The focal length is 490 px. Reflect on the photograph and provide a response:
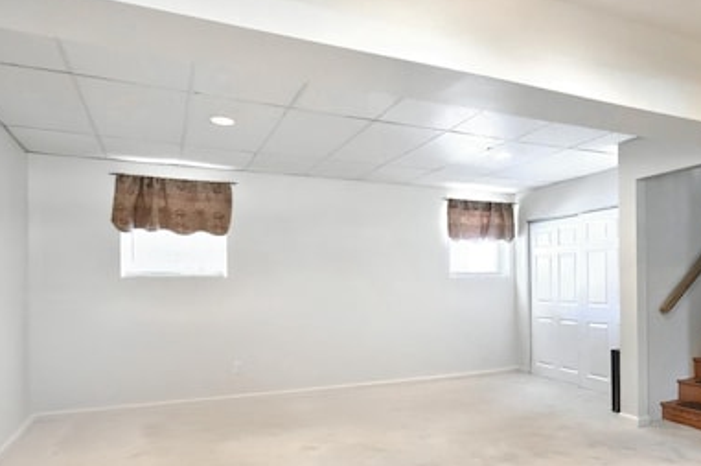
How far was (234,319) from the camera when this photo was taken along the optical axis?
5189 millimetres

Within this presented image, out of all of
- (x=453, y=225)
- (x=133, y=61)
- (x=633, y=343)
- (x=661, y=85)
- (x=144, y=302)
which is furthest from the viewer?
(x=453, y=225)

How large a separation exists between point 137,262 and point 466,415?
350cm

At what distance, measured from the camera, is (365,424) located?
13.1ft

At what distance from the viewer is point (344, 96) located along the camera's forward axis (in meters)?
3.19

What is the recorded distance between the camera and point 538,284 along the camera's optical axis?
597 centimetres

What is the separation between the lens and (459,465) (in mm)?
2961

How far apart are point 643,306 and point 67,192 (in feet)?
17.1

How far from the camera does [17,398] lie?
13.5 feet

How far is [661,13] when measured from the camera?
87.6 inches

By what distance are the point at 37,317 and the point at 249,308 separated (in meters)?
1.84

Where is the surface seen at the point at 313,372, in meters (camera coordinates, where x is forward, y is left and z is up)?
(5.36, 0.39, -1.59)

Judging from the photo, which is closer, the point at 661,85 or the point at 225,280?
the point at 661,85

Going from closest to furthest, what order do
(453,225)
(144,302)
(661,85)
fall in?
(661,85)
(144,302)
(453,225)

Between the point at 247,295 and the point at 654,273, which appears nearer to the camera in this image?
the point at 654,273

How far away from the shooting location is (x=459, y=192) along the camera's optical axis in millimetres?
6151

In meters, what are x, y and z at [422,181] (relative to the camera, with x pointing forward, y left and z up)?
(5.69, -0.86, 0.57)

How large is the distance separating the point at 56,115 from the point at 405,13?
114 inches

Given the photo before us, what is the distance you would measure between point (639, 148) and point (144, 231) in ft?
15.0

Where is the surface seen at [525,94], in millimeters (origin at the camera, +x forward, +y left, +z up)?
(2153, -780, 596)

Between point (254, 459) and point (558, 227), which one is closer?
point (254, 459)

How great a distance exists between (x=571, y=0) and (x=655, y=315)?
2.86 m

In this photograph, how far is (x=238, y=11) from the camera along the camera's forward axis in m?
1.72
